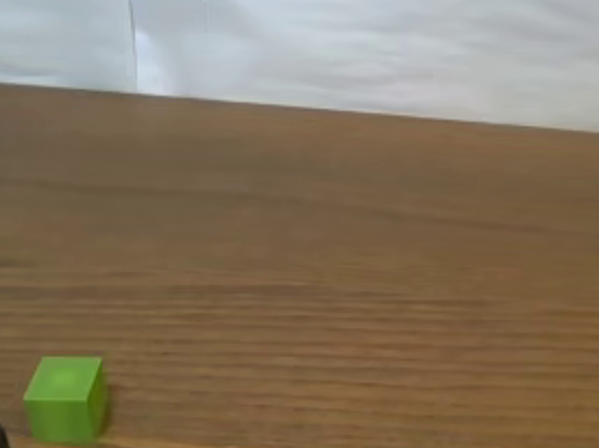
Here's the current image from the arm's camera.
The green cube: how wide (centimetres)? Leave out the unit.
3.3
Estimate the distance between the camera and the green cube. (Unit: centimetres) Leave out the unit.
29.9
